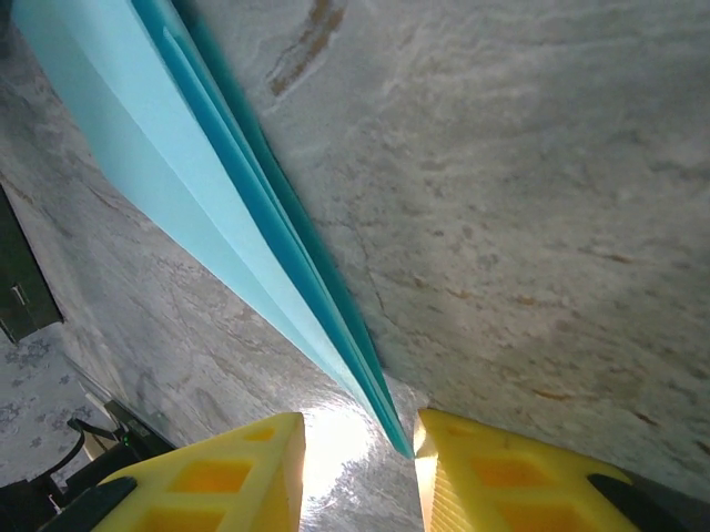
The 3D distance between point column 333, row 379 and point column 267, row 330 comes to 25 millimeters.
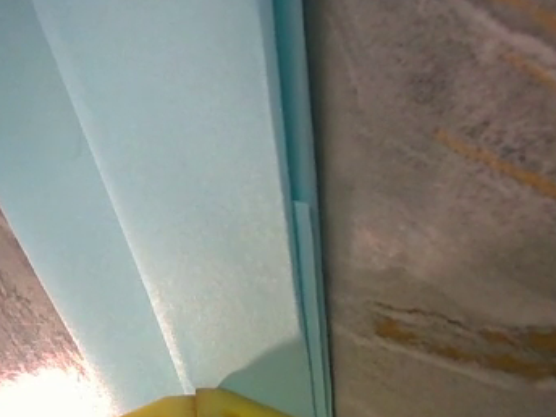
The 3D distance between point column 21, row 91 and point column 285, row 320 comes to 64 millimeters.
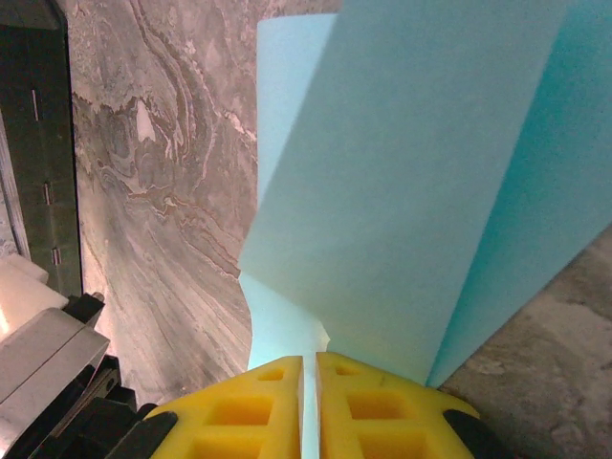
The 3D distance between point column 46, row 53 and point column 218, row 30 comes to 195 millimeters.
